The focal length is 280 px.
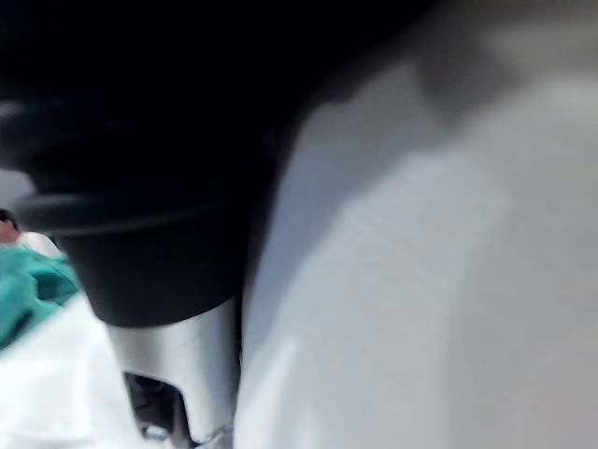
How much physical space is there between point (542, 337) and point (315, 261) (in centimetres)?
3.7

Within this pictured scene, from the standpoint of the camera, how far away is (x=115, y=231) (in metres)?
0.052

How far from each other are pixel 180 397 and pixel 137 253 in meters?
0.050

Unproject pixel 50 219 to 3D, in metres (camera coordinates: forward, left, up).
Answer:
(0.049, 0.042, 0.003)

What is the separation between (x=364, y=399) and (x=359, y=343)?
11 mm

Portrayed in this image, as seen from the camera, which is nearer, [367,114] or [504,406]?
[504,406]

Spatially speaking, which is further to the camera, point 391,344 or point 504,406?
point 391,344

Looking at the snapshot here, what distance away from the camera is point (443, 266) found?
0.149 feet

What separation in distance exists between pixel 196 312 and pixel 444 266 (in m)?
0.052

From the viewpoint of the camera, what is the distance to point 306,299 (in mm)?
63

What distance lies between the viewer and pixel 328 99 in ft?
0.204

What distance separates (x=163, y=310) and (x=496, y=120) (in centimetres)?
7.5

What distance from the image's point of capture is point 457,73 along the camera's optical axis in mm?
49

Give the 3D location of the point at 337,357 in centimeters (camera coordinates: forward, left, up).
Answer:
(6.9, -1.1, -3.0)

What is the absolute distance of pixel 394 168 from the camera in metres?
0.056

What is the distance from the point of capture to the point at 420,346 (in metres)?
0.052

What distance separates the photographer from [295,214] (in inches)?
2.42

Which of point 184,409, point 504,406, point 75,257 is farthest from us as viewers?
point 184,409

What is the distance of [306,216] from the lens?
2.36 inches

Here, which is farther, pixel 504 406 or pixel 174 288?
pixel 174 288

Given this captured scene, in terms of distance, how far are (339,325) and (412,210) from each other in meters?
0.032

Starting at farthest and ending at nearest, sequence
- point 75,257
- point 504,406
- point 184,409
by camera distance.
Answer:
point 184,409, point 75,257, point 504,406

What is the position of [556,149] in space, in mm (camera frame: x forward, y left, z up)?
(45, -43, 14)
